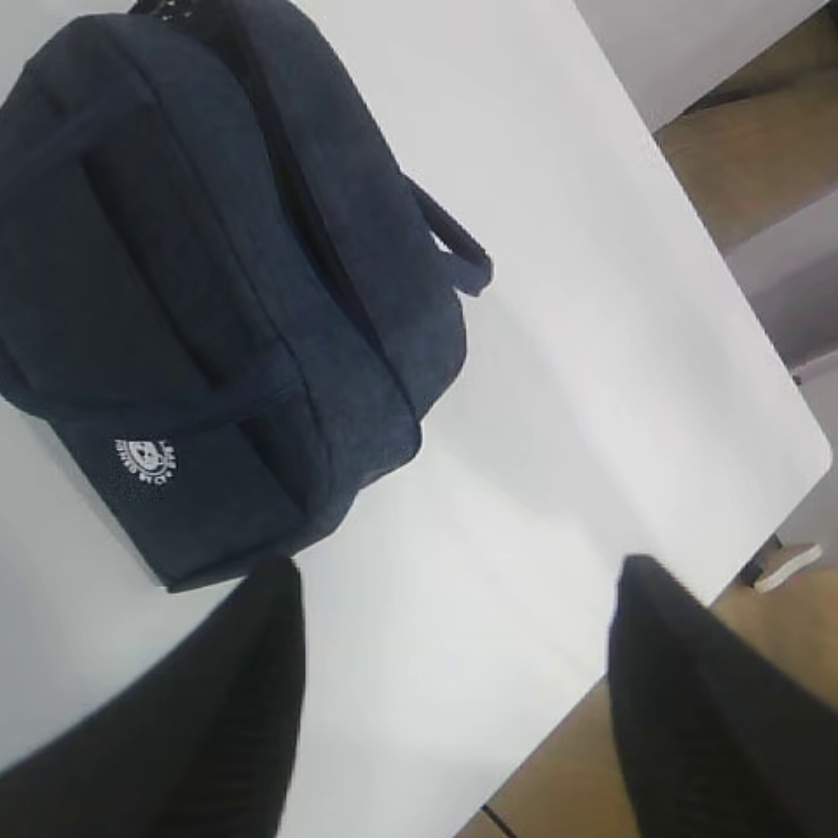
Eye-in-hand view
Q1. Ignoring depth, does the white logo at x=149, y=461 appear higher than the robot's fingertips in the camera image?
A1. yes

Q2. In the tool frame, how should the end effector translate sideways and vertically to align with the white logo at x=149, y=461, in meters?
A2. left: 0.129 meters / down: 0.088 meters

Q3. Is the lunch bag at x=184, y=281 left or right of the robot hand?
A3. left

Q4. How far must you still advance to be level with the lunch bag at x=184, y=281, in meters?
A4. 0.212 meters

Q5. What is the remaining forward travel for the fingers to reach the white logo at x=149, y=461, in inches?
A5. 9.1 inches

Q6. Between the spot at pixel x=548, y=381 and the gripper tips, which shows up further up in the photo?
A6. the spot at pixel x=548, y=381

